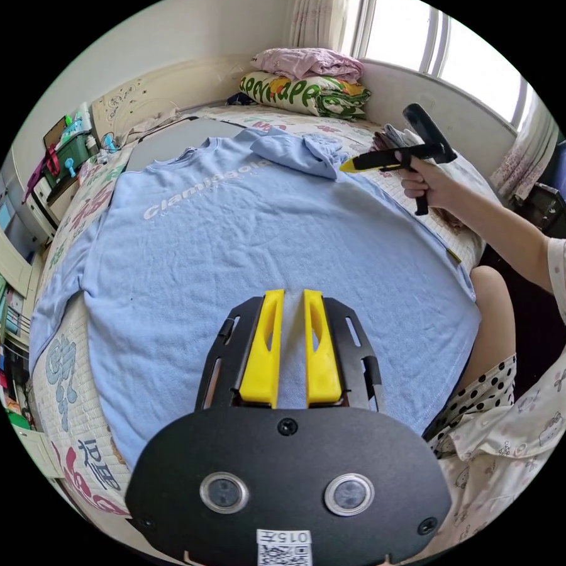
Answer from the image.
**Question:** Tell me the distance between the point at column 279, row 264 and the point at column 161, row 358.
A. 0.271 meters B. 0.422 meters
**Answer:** A

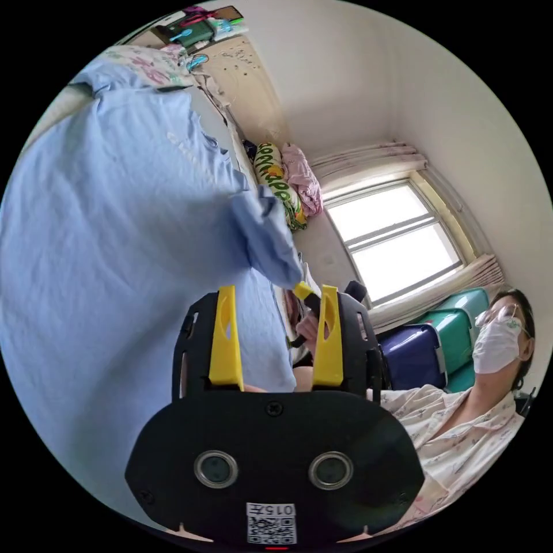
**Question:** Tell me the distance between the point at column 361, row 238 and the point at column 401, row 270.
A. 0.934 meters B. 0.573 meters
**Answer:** A

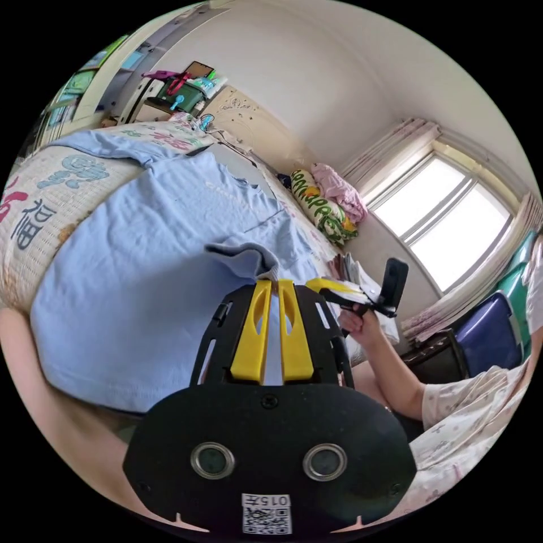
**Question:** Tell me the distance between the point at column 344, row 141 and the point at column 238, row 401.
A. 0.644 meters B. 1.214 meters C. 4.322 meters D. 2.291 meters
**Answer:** C

